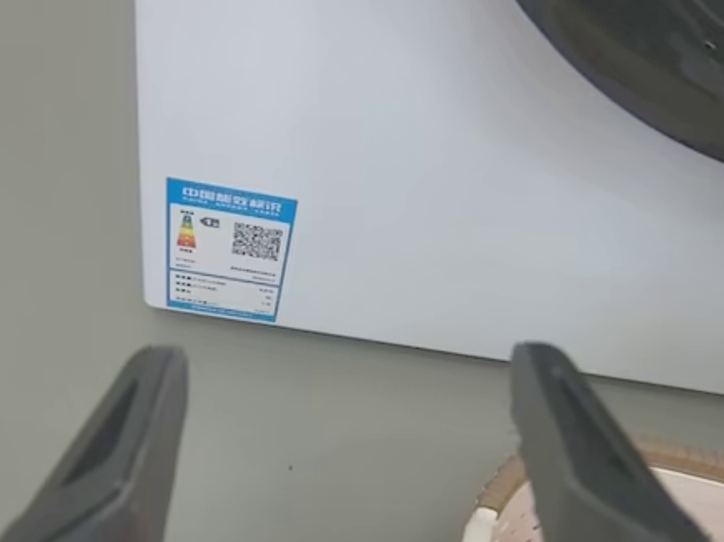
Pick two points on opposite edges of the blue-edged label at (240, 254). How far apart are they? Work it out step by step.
Actual size ~ 6.5 cm
Opposite edges: (167, 242), (287, 262)
Size in pixels = sqrt((287 - 167)**2 + (262 - 242)**2) = 122 px
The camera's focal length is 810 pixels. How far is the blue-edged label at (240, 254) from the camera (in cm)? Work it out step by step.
Distance = focal length * actual size / size in pixels = 810 * 6.5 / 122 = 43.2 cm
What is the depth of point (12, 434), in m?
0.446
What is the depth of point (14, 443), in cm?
44.2
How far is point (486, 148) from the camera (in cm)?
36.3
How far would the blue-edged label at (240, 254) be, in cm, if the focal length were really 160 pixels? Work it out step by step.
Distance = focal length * actual size / size in pixels = 160 * 6.5 / 122 = 8.5 cm
